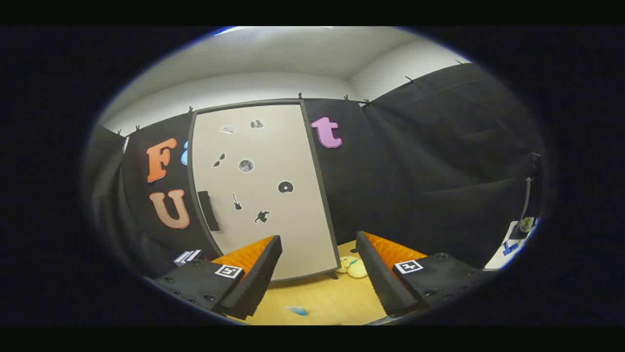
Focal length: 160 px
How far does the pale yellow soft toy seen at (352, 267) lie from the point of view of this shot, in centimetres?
about 57.1cm

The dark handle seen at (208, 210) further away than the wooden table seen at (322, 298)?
no

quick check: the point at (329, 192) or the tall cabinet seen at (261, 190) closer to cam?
the tall cabinet seen at (261, 190)

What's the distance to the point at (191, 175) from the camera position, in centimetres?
about 35.6cm

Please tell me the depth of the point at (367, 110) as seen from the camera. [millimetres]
about 1280mm

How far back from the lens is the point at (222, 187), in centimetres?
about 39.4cm

